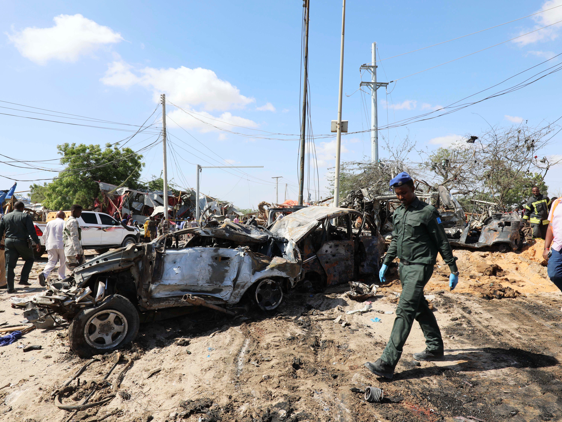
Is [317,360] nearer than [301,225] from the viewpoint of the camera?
Yes

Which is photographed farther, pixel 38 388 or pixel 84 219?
pixel 84 219

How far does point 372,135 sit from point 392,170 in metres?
9.41

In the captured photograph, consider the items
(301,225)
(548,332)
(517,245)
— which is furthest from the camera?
(517,245)

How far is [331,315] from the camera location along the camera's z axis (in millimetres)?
5482

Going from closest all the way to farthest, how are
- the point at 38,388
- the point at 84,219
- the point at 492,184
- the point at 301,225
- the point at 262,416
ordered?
the point at 262,416, the point at 38,388, the point at 301,225, the point at 84,219, the point at 492,184

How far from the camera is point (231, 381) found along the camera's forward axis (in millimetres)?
3395

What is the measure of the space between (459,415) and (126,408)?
2.82 m

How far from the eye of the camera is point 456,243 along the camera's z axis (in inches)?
394

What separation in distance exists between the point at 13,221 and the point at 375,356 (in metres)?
7.56

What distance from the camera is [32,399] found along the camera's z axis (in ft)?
10.9

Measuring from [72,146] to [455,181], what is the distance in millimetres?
24561

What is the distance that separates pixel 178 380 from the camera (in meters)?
3.49

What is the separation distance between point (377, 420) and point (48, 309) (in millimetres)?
4077

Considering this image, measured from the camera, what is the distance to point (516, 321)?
4717mm

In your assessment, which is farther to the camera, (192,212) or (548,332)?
(192,212)

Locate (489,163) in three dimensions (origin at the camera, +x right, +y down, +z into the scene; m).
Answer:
(10.26, -2.32, 16.34)

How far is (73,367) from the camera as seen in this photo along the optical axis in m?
3.95

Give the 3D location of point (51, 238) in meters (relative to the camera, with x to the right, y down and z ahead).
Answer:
(-4.68, 0.56, 7.10)

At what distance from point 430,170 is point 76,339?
18.5 metres

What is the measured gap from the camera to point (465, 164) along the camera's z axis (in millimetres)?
17175

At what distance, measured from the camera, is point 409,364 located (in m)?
3.50

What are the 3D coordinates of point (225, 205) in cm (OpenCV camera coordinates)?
(-458, -42, 2859)
